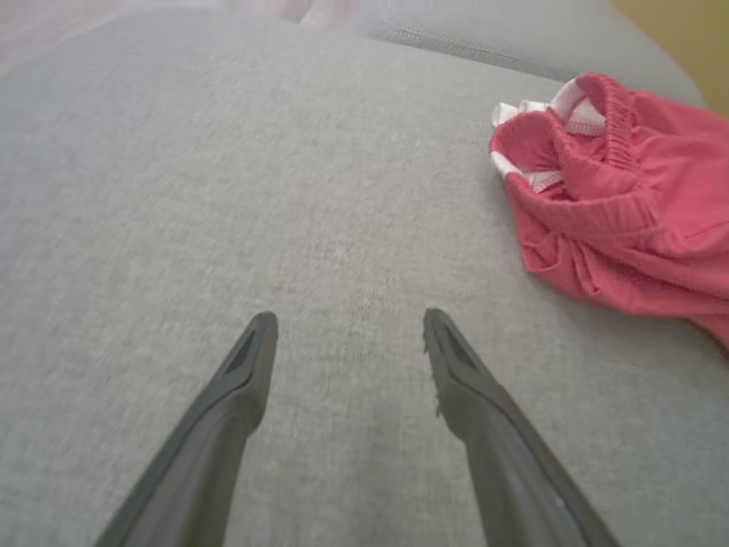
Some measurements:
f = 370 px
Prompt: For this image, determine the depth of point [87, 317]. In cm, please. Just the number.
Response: 12.9

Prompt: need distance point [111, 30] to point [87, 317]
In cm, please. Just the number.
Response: 27.5

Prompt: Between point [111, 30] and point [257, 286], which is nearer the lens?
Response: point [257, 286]

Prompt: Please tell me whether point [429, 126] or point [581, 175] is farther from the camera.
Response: point [429, 126]

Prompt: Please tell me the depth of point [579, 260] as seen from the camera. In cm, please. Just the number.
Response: 15.5

